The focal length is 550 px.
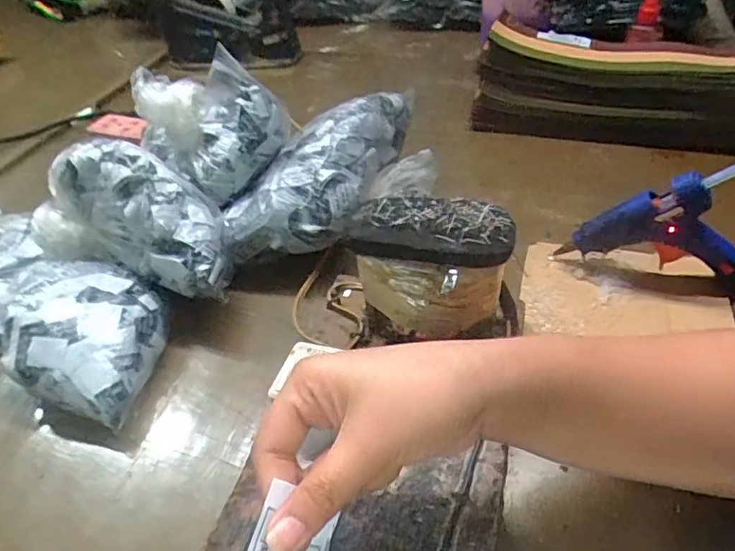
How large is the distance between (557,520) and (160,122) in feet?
1.470

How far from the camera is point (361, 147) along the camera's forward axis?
0.484 m

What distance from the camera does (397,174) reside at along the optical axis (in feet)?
1.652

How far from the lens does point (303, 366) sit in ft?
0.816

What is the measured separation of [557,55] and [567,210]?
0.583ft

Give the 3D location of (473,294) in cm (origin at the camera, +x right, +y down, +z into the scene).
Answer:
(6.5, 1.2, 33.5)

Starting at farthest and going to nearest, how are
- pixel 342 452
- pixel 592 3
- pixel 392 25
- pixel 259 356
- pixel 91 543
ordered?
1. pixel 392 25
2. pixel 592 3
3. pixel 259 356
4. pixel 91 543
5. pixel 342 452

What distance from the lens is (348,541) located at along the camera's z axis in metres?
0.294

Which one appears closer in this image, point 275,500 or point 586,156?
point 275,500

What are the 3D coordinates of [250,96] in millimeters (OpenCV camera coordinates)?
(-99, -153, 480)

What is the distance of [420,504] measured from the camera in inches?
11.93

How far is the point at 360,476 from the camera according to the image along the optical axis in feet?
0.724

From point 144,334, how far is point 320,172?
18.4 cm

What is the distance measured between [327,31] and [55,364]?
0.876 meters

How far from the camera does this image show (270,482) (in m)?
0.232

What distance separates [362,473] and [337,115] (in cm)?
35.1

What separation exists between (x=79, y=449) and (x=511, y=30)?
0.596 metres

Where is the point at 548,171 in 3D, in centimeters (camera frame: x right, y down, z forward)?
(21.2, -12.2, 63.7)

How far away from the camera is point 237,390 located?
0.416 meters

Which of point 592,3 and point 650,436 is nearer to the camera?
point 650,436

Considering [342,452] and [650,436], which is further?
[650,436]

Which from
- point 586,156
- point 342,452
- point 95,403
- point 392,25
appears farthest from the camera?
point 392,25

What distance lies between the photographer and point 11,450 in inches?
15.42
